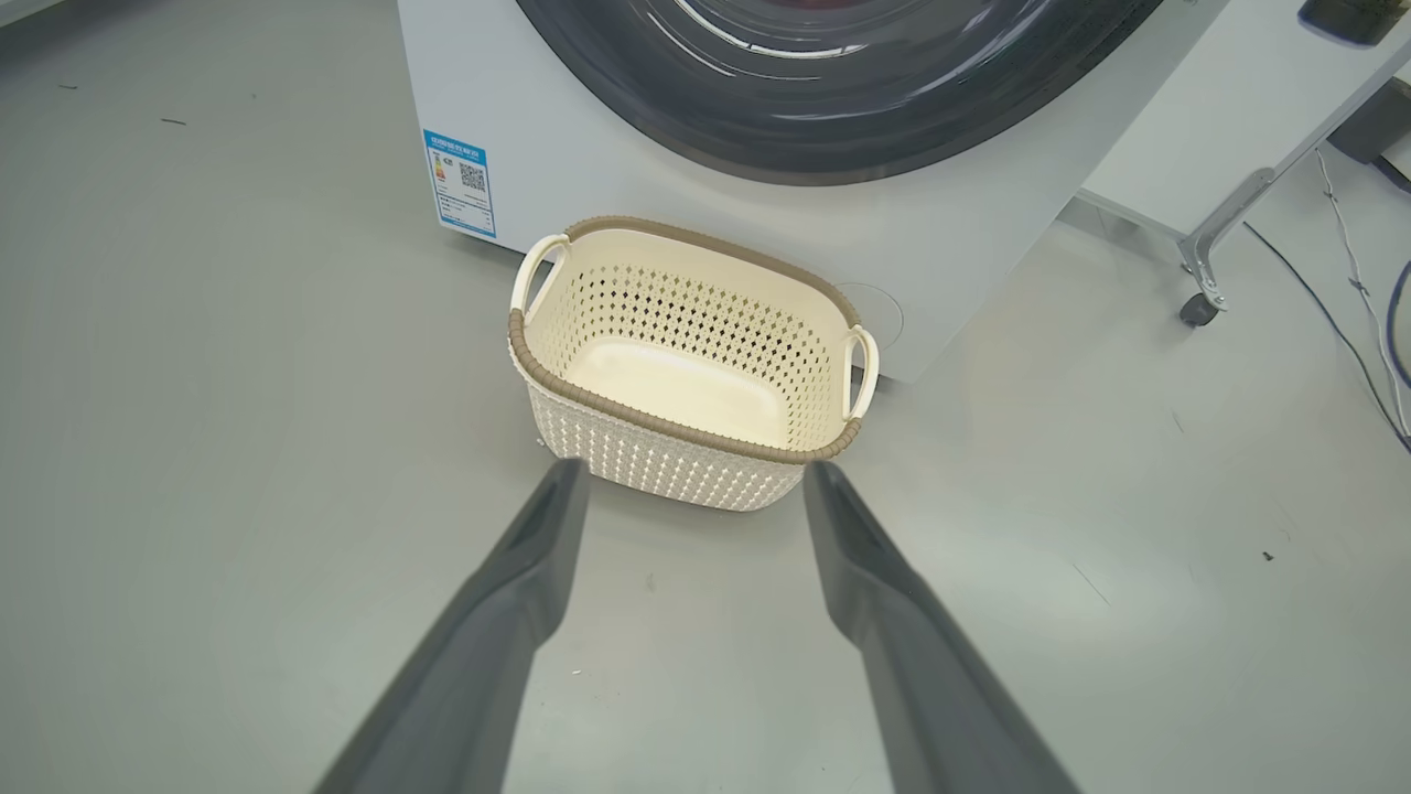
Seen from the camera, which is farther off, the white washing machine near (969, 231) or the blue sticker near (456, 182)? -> The blue sticker
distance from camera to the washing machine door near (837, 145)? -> 40.0 centimetres
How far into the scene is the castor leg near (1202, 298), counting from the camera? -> 95.6 centimetres
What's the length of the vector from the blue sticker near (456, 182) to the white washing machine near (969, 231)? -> 50.9 centimetres
